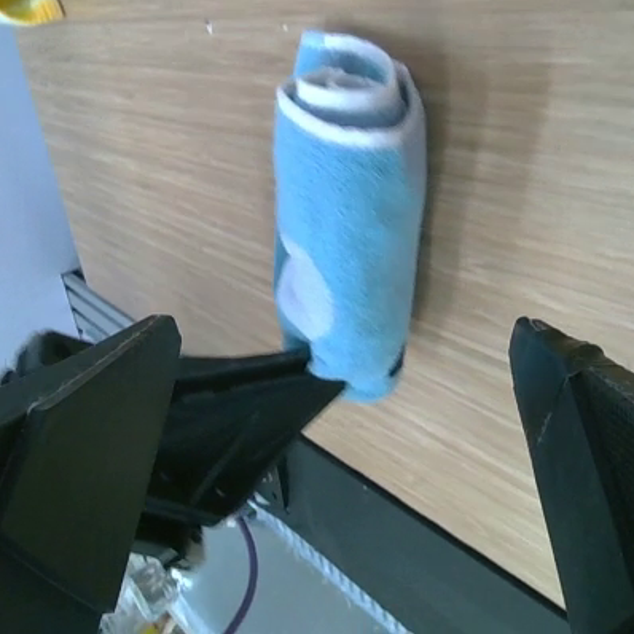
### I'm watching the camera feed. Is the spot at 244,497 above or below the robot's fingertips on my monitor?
below

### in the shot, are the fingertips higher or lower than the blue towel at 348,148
lower

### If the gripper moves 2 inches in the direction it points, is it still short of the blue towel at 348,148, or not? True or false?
true

